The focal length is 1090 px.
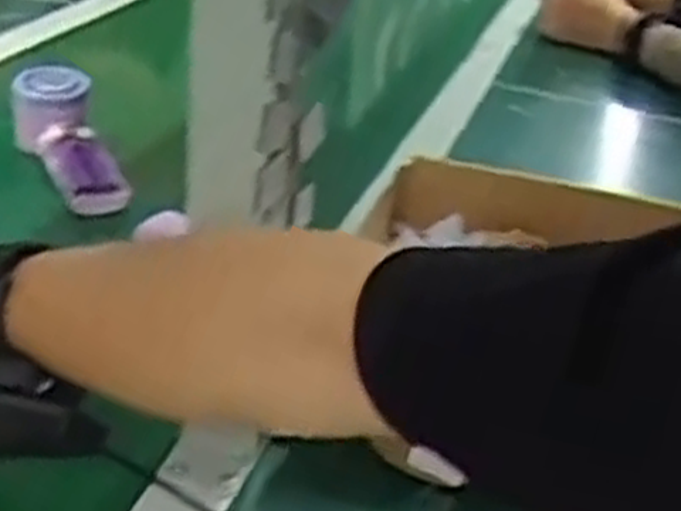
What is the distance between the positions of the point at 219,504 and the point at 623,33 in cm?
95.4

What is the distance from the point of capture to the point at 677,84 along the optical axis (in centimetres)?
118.6

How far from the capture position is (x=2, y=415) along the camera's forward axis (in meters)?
0.488

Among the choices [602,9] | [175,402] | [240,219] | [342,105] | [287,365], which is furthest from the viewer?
[342,105]

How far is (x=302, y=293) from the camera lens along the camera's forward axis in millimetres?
380

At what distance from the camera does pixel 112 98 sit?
4.624ft

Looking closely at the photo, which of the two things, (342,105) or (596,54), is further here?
(342,105)

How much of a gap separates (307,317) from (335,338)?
12mm

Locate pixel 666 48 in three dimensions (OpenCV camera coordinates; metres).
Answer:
(0.359, -0.228, 1.189)

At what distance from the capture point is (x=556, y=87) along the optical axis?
45.85 inches

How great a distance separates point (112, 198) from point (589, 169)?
0.626 meters

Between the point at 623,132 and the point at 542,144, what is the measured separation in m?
0.088

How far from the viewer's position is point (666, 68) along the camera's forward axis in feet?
3.918

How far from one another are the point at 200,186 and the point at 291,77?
0.208 ft

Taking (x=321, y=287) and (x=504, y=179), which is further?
(x=504, y=179)

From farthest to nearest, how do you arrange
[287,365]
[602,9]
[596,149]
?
[602,9] > [596,149] > [287,365]

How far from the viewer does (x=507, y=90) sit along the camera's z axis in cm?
112.7

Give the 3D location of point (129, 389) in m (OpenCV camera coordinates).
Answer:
(-0.085, 0.054, 0.443)

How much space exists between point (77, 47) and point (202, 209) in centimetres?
91.7

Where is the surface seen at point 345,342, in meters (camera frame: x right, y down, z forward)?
(0.002, 0.030, 0.376)

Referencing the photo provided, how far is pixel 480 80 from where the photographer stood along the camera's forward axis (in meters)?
1.401

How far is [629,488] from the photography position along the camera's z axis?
0.313m

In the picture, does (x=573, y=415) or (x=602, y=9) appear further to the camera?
(x=602, y=9)
